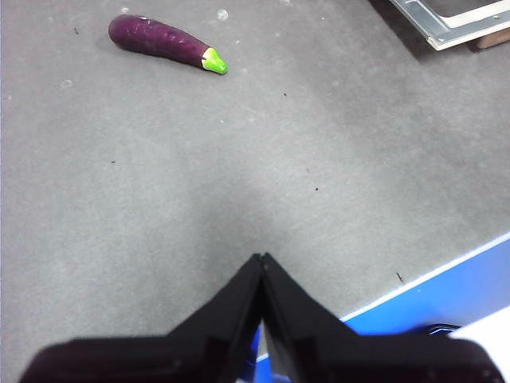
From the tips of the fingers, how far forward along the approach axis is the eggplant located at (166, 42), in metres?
0.380
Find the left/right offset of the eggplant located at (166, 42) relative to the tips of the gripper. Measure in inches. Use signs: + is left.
4.6
